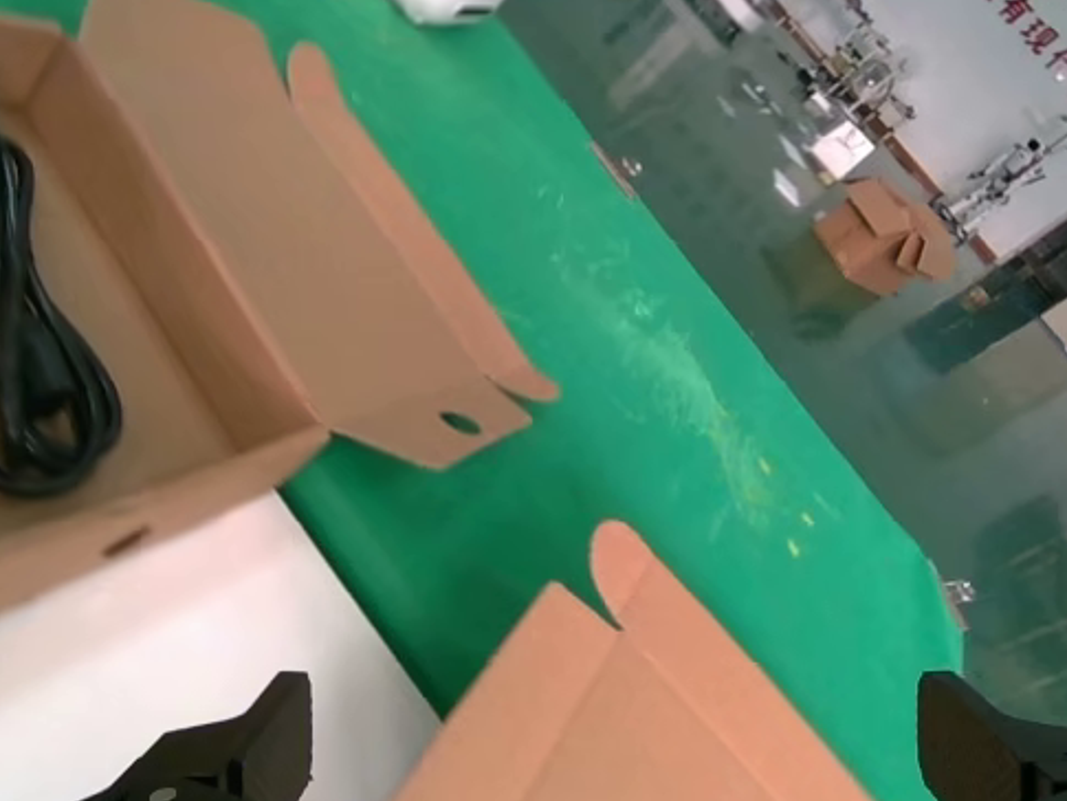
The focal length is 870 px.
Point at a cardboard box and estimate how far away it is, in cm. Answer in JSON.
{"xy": [887, 240], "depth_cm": 375.2}
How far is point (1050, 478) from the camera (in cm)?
442.0
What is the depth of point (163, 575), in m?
0.345
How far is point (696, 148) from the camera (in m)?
3.783
